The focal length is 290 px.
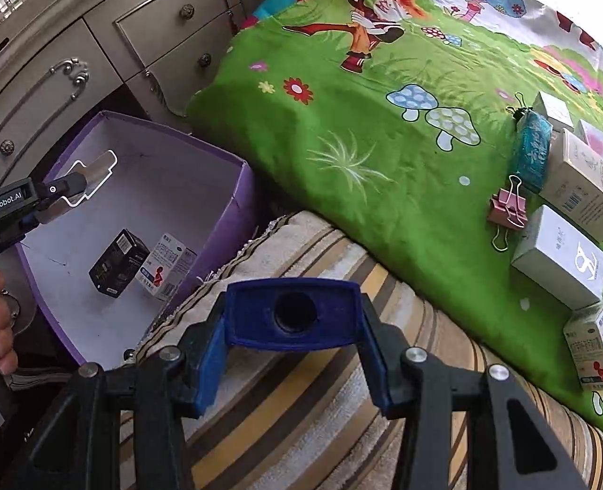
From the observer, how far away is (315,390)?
4.63 inches

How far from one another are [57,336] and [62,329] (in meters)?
0.013

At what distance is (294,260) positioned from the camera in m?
0.172

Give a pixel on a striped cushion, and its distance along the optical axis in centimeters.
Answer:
[314,411], 11.2 centimeters

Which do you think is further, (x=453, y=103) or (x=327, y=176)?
(x=453, y=103)

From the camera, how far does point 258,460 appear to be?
96 mm

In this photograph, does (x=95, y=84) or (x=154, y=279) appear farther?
(x=95, y=84)

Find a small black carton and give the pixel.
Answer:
(119,263)

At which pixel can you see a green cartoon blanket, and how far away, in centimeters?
(384, 142), 23.4 centimeters

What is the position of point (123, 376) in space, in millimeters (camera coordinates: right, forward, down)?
(-51, 67, 40)

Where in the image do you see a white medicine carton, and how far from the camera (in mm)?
[167, 272], 294 mm

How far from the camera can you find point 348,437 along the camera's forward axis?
10.5 centimetres

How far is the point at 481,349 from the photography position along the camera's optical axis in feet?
0.527

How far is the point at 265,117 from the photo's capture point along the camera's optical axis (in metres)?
0.244

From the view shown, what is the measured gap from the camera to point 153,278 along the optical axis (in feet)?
0.969

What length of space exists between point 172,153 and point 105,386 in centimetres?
32.4

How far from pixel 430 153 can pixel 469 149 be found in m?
0.043

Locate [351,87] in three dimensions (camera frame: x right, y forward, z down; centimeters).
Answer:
(5.2, 26.2, -16.0)

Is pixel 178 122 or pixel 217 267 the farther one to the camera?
pixel 178 122

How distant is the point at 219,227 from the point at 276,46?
0.704 ft

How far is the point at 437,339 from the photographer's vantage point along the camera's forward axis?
0.483 ft

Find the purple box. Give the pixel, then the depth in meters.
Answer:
[238, 198], 0.233 meters

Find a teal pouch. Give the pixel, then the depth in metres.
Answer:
[533,151], 0.178 metres
